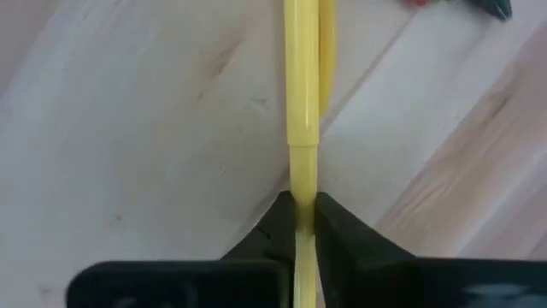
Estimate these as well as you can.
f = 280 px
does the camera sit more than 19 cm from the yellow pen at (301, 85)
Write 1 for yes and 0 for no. 0
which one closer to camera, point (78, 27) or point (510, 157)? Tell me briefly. Point (78, 27) is closest.
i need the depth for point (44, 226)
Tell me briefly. About 8.7 cm from the camera.
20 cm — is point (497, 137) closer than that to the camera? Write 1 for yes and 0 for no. 1
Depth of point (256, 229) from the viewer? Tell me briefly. Close to 7.3 cm.
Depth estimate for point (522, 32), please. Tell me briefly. Depth: 8.8 cm.
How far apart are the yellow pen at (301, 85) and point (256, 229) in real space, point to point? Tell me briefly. The distance is about 4.2 cm.
